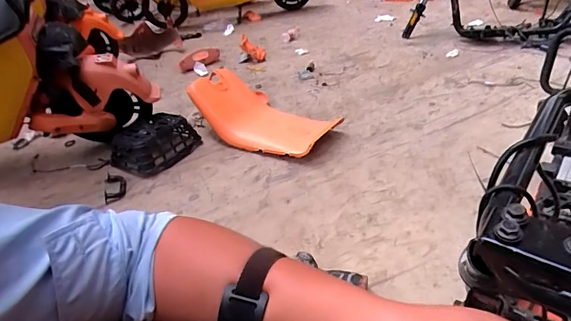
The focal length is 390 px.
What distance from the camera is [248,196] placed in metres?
1.369

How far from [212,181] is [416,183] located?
764 mm

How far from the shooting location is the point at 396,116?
70.83 inches

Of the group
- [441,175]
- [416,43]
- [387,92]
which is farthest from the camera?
[416,43]

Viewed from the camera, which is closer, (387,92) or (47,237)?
(47,237)

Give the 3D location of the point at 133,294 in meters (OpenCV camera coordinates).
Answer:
(-0.131, 0.115, 0.332)

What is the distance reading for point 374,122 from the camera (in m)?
1.783

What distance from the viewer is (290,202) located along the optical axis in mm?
1314

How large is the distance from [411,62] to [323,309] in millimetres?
2268

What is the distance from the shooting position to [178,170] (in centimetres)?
157.3

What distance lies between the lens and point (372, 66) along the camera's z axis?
2390mm

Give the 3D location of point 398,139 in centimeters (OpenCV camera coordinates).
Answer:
(47.8, -9.1, 163.1)

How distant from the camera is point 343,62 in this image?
249.1 cm

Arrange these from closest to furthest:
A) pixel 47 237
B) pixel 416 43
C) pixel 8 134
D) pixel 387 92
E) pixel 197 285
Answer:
pixel 47 237
pixel 197 285
pixel 8 134
pixel 387 92
pixel 416 43

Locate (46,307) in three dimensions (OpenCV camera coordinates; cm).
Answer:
(-17.4, 10.6, 27.9)

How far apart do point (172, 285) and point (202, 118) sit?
1.584m

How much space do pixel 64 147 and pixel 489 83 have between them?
2180mm

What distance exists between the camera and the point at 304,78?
2325 mm

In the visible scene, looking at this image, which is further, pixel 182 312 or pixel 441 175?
pixel 441 175

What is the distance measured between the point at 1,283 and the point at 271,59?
2.381m

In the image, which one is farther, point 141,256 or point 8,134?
point 8,134

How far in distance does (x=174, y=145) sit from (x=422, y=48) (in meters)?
1.771

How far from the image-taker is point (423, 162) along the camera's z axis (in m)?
1.465
